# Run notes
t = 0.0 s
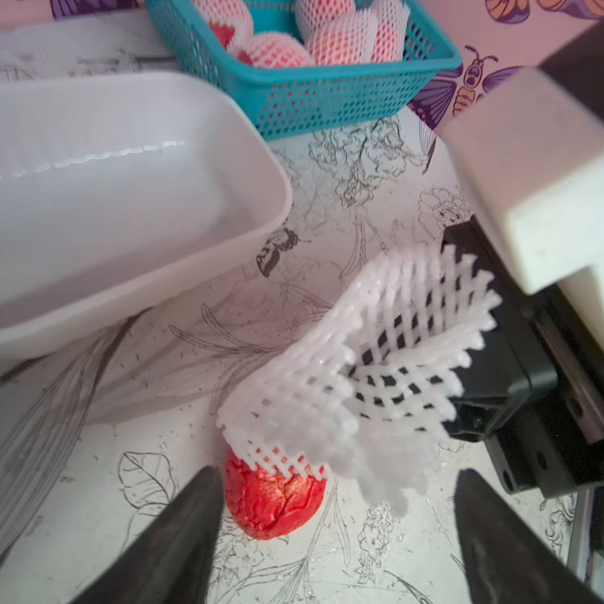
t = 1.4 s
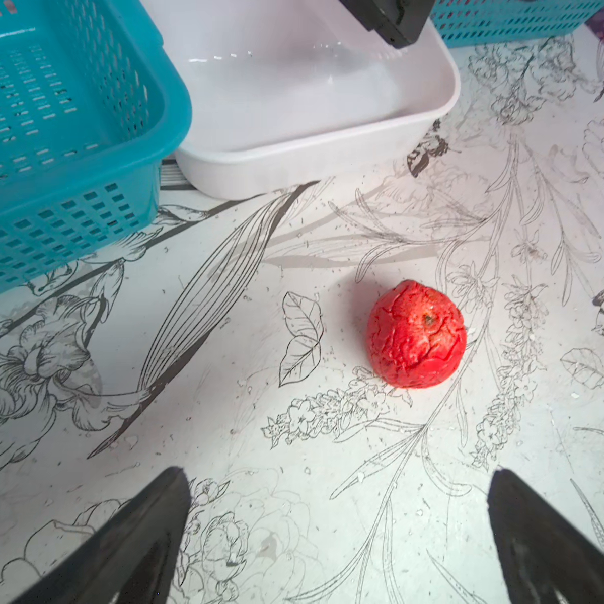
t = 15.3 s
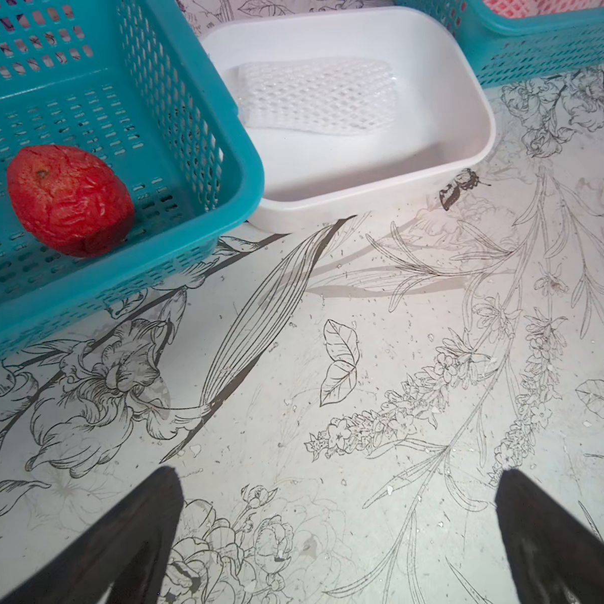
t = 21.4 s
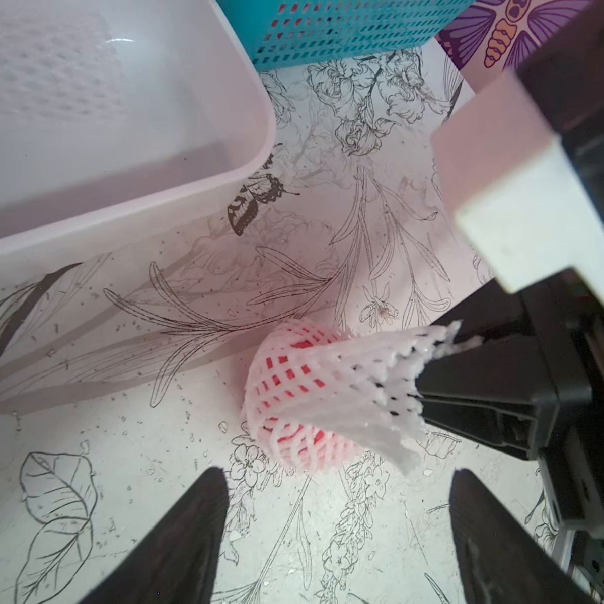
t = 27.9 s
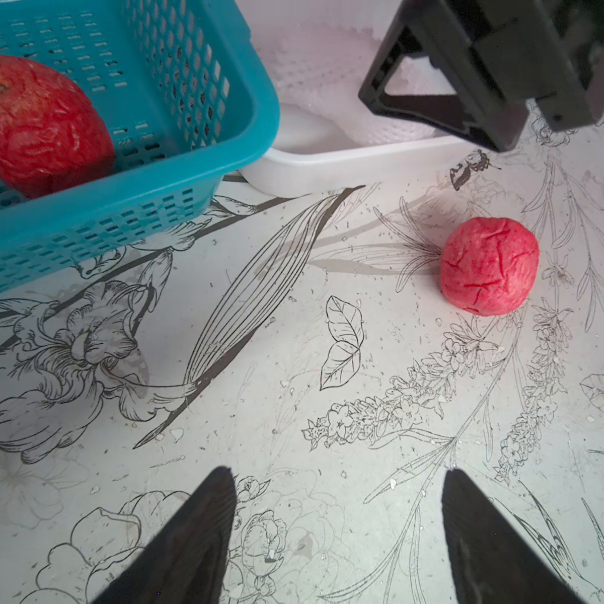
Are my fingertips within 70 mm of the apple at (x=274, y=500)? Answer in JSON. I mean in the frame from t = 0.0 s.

{"estimate": false}

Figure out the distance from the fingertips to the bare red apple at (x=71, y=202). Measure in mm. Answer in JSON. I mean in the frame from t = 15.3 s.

{"estimate_mm": 230}

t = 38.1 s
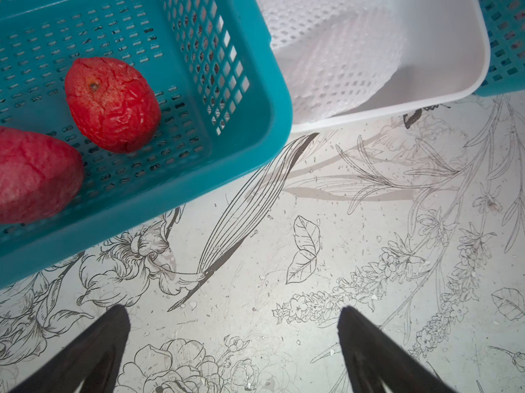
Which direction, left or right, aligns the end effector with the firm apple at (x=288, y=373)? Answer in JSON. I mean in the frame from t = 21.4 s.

{"estimate": "left"}

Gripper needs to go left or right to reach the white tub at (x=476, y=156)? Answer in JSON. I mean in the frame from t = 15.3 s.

{"estimate": "right"}

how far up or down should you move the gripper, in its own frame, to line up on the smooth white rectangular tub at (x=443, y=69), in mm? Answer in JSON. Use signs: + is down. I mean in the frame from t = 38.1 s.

{"down_mm": -93}

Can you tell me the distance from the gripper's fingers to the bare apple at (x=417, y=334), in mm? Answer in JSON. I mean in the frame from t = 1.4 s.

{"estimate_mm": 122}

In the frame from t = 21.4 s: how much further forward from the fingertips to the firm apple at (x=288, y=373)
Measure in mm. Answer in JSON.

{"estimate_mm": 61}

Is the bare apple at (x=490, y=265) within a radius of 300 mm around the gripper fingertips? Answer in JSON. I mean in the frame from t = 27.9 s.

{"estimate": true}

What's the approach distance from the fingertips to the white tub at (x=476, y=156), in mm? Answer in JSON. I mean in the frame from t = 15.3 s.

{"estimate_mm": 239}

